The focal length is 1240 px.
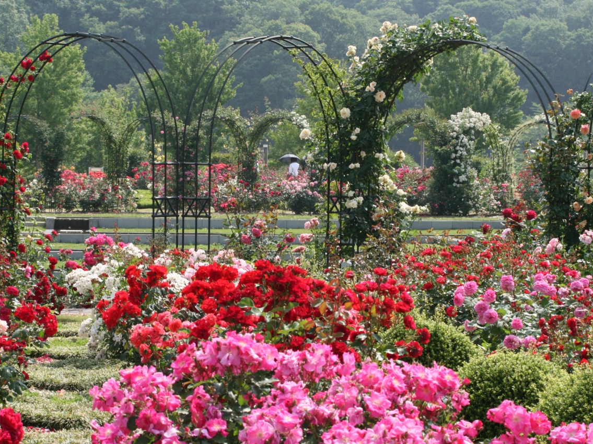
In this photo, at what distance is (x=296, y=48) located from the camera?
1554 centimetres

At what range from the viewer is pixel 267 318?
17.1 feet

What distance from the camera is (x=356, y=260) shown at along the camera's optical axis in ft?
38.8

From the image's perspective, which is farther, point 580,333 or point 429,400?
point 580,333

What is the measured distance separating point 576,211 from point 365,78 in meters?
2.93

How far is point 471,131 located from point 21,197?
2011 cm

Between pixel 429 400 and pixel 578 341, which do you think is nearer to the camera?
pixel 429 400

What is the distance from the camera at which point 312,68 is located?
15.3 meters

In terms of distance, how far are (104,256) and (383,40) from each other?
4.39m

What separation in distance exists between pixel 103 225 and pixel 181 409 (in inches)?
830

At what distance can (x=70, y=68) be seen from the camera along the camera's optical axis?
53127 mm

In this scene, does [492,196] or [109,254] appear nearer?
[109,254]

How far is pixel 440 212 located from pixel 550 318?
24666 millimetres

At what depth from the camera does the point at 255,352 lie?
371cm

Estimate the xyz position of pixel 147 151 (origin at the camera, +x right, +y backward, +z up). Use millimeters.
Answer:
(-6098, -50439, 2878)

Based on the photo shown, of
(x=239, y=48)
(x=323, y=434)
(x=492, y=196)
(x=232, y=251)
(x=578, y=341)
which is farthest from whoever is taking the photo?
(x=492, y=196)

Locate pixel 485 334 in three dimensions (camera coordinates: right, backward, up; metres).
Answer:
(1.18, -7.73, -0.70)

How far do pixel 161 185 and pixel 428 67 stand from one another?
66.1ft

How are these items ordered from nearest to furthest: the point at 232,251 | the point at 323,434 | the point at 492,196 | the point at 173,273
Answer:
the point at 323,434 → the point at 173,273 → the point at 232,251 → the point at 492,196

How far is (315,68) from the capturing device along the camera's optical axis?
49.9ft

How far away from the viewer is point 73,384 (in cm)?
820

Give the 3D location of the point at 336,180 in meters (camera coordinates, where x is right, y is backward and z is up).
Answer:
(0.49, -15.14, 0.51)

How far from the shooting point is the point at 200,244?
21.2 meters
